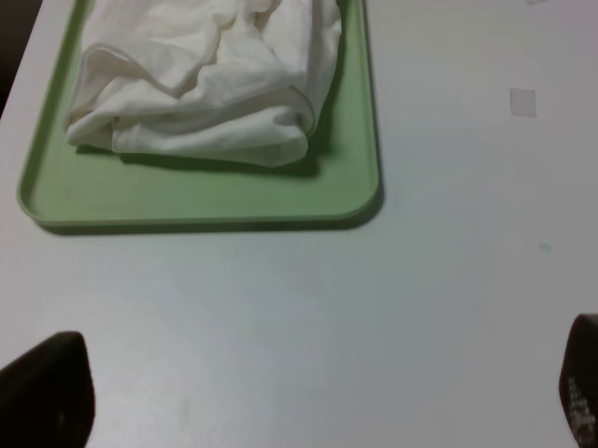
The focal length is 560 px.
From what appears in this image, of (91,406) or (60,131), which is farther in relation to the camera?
(60,131)

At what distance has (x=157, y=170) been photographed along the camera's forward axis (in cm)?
43.1

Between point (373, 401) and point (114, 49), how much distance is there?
29.4 cm

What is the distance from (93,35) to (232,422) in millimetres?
295

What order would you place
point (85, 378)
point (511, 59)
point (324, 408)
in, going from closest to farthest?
point (85, 378) → point (324, 408) → point (511, 59)

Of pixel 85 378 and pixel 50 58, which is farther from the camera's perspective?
pixel 50 58

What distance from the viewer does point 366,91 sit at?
0.459 meters

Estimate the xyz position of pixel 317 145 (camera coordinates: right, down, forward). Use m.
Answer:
(0.010, -0.065, 0.440)

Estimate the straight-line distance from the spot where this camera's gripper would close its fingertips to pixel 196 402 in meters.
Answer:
0.244

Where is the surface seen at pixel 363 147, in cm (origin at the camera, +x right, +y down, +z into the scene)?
(4.6, -6.3, 43.8)

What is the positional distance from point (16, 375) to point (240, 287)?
28.2 centimetres

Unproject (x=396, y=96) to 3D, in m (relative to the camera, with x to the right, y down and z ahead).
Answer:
(0.075, -0.108, 0.465)

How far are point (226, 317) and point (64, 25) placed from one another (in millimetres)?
324

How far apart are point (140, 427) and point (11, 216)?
0.187m

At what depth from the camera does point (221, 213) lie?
0.411 m

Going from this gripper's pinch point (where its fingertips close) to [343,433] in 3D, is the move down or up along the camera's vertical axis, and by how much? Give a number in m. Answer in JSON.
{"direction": "down", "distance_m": 0.091}

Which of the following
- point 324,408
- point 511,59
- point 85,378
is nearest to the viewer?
point 85,378

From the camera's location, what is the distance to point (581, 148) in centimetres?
43.4

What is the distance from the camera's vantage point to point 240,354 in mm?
360

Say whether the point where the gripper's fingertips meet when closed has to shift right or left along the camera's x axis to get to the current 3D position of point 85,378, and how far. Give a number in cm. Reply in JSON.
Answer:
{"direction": "left", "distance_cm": 5.0}

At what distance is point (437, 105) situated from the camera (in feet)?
1.506

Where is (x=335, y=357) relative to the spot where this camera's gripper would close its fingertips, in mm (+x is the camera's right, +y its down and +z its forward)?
(16, 52, 234)

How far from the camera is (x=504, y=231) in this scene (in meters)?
0.399

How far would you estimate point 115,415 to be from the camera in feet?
1.122

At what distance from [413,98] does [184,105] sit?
18.6 cm

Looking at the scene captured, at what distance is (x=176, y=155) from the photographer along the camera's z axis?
1.417 feet
